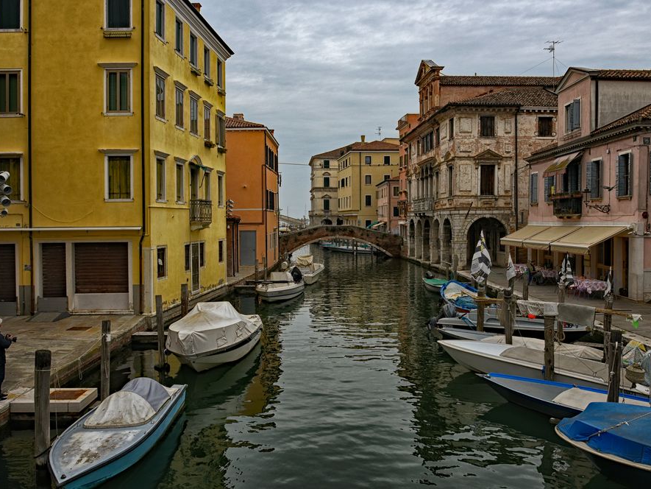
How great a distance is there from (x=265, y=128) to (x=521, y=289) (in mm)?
19414

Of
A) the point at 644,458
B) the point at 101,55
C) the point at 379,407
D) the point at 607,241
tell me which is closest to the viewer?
the point at 644,458

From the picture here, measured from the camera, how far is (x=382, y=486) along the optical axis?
29.4ft

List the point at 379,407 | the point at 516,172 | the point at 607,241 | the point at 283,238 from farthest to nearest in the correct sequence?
the point at 283,238 → the point at 516,172 → the point at 607,241 → the point at 379,407

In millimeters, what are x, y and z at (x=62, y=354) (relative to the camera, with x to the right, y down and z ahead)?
(-6082, 2540, 13786)

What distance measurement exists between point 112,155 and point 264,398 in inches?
389

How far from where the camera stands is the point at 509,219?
121ft

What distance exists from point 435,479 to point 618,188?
53.3 ft

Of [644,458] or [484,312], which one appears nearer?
[644,458]

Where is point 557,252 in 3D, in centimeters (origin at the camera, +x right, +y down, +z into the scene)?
(1113, 41, 2875)

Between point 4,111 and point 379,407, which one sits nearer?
point 379,407

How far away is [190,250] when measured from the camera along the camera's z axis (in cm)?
2311

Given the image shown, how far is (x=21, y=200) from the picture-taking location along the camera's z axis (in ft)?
61.3

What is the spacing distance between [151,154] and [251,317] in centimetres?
601

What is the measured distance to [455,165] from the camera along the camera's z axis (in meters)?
37.1

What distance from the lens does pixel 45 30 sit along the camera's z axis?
61.1 feet

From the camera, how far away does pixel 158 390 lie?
1094cm

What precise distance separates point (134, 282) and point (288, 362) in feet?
19.3

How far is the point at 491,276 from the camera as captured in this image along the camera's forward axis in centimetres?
3176

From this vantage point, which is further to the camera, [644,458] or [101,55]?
[101,55]

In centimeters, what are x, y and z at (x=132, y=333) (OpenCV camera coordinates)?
(-545, 252, 1683)

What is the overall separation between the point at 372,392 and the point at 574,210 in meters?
15.4

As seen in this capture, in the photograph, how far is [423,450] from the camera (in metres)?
10.4
